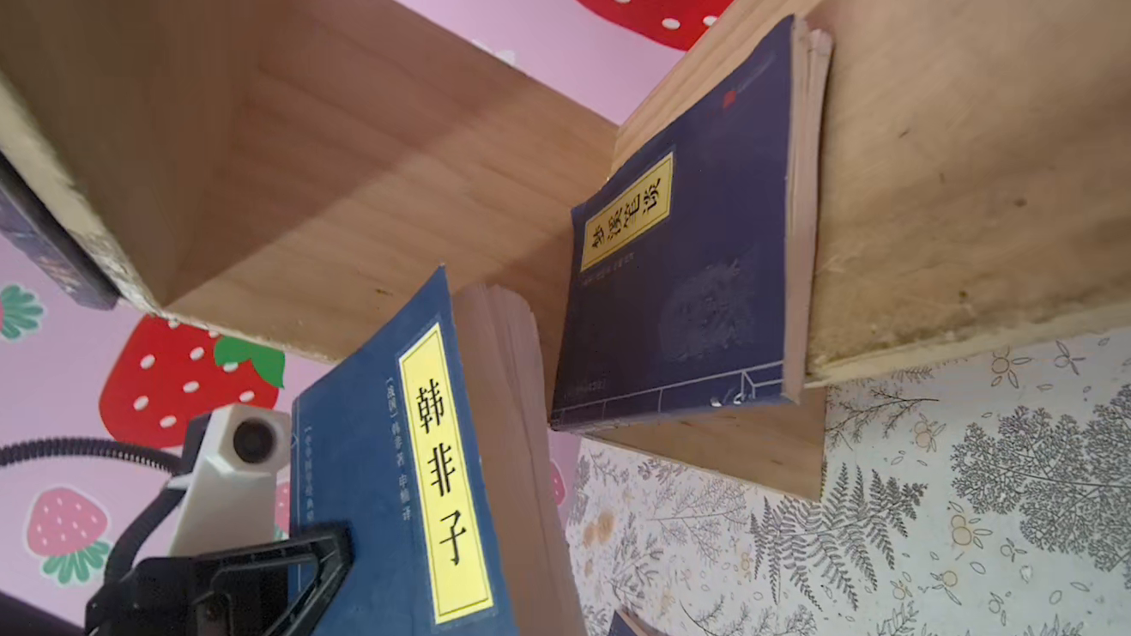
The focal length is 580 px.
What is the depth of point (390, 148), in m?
0.31
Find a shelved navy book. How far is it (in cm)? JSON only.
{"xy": [693, 263], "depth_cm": 24.2}
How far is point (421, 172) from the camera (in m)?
0.32
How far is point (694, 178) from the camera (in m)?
0.26
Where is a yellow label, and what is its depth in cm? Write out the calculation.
Pixel: (458, 574)
Edge pixels: (424, 335), (464, 615)
Apparent size = sqrt((464 - 424)^2 + (615 - 335)^2) = 283 px
Actual size ≈ 8.7 cm
Depth = focal length * actual size / apparent size = 580 * 8.7 / 283 = 17.8 cm
